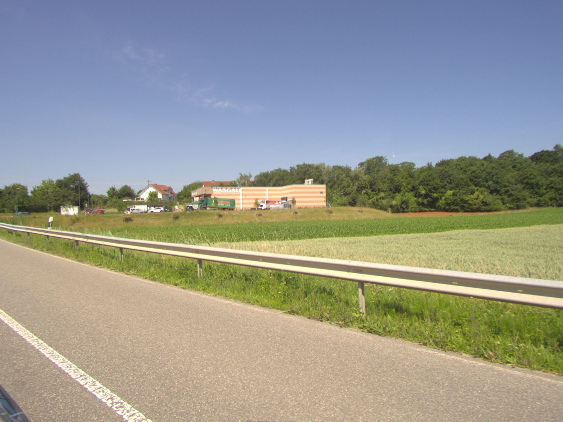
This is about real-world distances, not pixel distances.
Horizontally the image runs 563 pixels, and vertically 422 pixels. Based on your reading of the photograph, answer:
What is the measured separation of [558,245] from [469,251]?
19.5ft

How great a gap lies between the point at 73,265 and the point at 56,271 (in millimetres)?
1438

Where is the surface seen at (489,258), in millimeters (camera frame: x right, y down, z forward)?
(8796, 1956, 15281)

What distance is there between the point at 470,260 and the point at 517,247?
8059 millimetres

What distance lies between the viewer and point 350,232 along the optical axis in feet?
140

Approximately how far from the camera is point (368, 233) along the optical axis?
39.7 meters

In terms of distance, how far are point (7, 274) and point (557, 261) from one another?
57.9 ft

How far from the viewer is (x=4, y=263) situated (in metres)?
10.7

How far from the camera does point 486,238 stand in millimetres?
24590

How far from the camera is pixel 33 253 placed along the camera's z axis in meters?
13.9

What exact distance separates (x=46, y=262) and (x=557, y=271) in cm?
1627

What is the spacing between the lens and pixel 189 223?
77876 millimetres

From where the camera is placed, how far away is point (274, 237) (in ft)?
122

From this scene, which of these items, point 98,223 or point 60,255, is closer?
point 60,255

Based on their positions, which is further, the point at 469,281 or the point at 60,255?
the point at 60,255

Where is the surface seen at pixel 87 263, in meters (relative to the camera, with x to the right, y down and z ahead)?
(-6.19, 1.64, 10.94)

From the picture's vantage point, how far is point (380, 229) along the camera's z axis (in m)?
46.5

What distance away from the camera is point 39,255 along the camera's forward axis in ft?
42.5

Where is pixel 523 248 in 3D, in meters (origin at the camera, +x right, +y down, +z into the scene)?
(12.78, 1.94, 19.19)

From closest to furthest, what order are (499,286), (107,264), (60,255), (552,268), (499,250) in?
(107,264), (499,286), (552,268), (60,255), (499,250)

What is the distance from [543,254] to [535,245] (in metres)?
4.60

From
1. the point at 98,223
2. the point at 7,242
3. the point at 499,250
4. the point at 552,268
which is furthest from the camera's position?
the point at 98,223

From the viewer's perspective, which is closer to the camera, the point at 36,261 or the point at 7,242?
the point at 36,261
